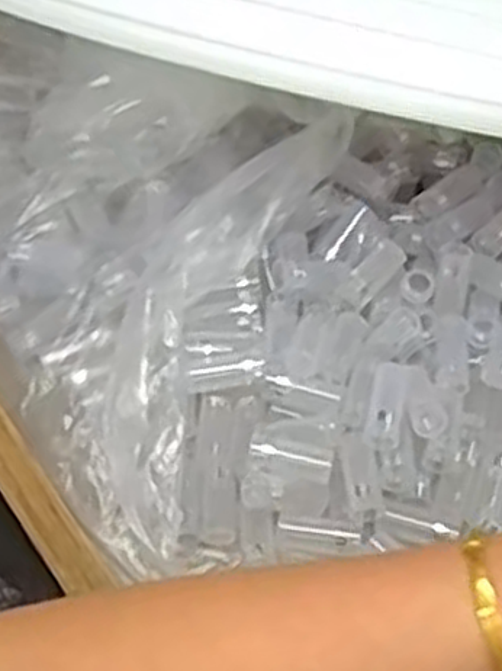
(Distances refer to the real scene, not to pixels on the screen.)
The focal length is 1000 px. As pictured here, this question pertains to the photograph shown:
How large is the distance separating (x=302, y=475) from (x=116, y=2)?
9.60 inches

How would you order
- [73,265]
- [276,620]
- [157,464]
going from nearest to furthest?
[276,620]
[157,464]
[73,265]

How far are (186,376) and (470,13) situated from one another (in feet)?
0.764

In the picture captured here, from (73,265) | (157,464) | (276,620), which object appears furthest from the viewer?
(73,265)

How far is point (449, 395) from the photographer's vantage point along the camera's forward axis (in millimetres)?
505

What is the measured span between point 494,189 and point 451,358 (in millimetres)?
105

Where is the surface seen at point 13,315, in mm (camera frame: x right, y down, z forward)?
(-128, -11, 556)

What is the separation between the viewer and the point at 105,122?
1.654 ft

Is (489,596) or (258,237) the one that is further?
(258,237)

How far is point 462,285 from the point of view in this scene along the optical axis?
0.523 m

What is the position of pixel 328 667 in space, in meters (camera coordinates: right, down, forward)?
(0.025, 0.106, 0.317)

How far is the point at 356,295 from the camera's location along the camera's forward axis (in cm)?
52.0

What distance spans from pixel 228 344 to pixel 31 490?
0.122m

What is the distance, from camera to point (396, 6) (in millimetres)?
502

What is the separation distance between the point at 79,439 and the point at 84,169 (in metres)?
0.139

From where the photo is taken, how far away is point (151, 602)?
32.4cm

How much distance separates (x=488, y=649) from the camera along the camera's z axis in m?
0.321

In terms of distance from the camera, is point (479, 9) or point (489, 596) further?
point (479, 9)

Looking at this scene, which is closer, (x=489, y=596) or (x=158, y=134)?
(x=489, y=596)

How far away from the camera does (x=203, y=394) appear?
513 millimetres

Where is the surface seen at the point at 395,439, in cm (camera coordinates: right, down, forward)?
(7.0, 5.0, 47.7)

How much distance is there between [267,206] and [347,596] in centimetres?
24.6

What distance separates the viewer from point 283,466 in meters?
0.481
